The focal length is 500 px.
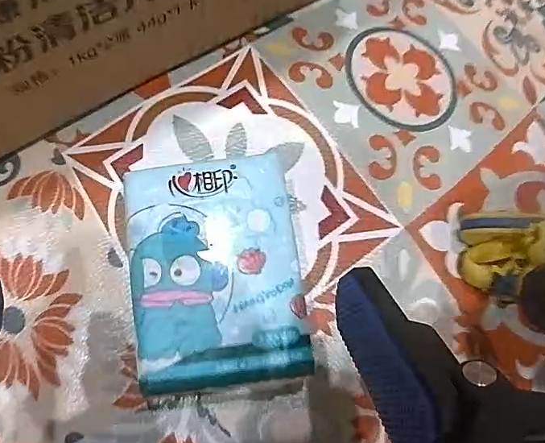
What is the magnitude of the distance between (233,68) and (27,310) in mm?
126

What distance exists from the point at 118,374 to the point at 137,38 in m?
0.118

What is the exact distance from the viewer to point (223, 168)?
154 millimetres

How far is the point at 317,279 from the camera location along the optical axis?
0.577 ft

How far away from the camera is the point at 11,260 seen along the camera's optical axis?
166 millimetres

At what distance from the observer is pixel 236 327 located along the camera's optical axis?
141 mm

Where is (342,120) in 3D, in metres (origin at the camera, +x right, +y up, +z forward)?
(0.029, 0.040, 0.195)

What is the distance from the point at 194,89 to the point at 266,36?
4.2cm

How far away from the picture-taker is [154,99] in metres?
0.191

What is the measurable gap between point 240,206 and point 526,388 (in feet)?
0.441

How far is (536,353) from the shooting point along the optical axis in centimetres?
17.4

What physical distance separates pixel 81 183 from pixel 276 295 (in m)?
0.088

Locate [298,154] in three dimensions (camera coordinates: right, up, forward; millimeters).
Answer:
(10, 25, 190)

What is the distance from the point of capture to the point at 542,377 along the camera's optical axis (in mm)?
171

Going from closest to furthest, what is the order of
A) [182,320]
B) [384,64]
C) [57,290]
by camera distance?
[182,320]
[57,290]
[384,64]

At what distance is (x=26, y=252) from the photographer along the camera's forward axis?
168mm

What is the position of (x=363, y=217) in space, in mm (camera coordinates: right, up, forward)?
(34, 1, 184)

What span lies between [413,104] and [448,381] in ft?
0.469

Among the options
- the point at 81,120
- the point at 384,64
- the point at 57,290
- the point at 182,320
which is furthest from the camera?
the point at 384,64

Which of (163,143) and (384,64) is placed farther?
(384,64)

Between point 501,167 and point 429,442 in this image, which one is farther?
point 501,167

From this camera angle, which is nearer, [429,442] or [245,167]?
[429,442]

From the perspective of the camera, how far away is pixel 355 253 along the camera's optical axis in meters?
0.180
